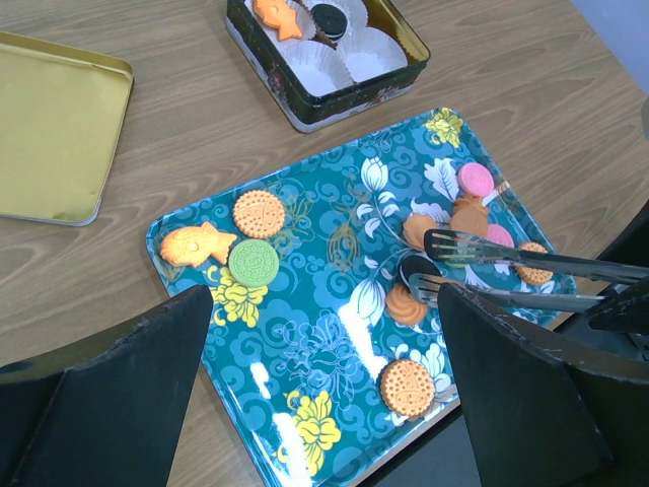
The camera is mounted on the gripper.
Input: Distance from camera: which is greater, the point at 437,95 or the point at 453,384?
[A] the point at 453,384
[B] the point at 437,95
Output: [B] the point at 437,95
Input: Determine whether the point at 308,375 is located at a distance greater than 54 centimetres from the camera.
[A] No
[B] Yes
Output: [A] No
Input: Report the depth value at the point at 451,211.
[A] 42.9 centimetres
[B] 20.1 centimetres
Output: [A] 42.9 centimetres
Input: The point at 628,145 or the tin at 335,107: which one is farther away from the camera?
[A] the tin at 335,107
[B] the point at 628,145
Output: [B] the point at 628,145
